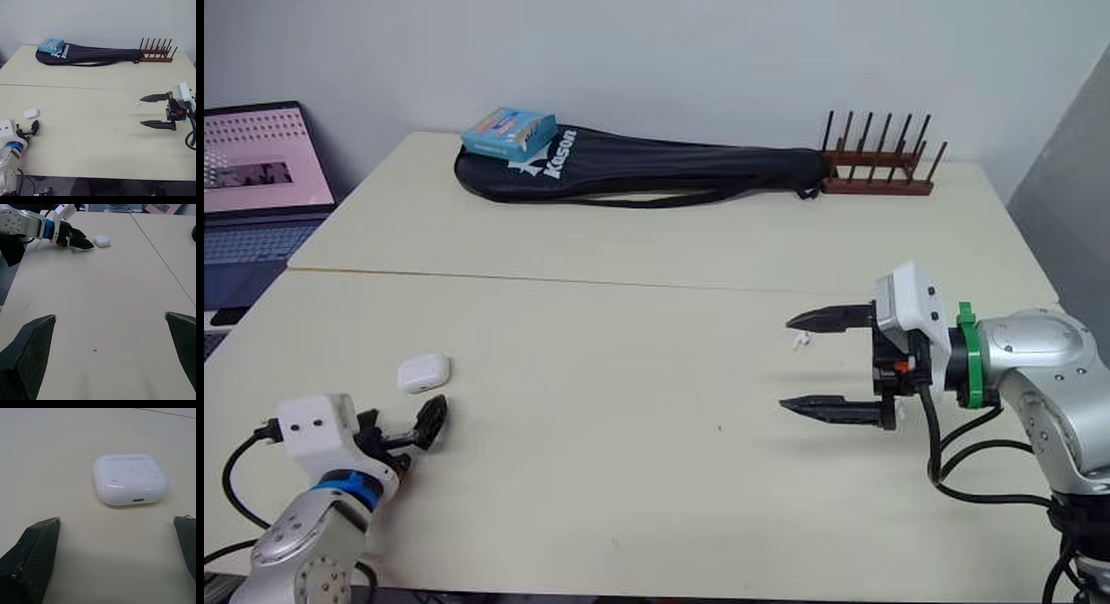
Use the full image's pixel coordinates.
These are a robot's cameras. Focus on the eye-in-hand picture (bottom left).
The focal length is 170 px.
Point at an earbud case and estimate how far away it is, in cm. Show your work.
Location: (131, 479)
Endpoints: (94, 481), (167, 477)
Apparent size = √((167 - 94)² + (481 - 477)²) = 73 px
Real size ≈ 4.8 cm
Depth = focal length × real size / apparent size = 170 × 4.8 / 73 = 11.2 cm
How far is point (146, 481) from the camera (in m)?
0.109
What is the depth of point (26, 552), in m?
0.062
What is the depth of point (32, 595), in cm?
6.2
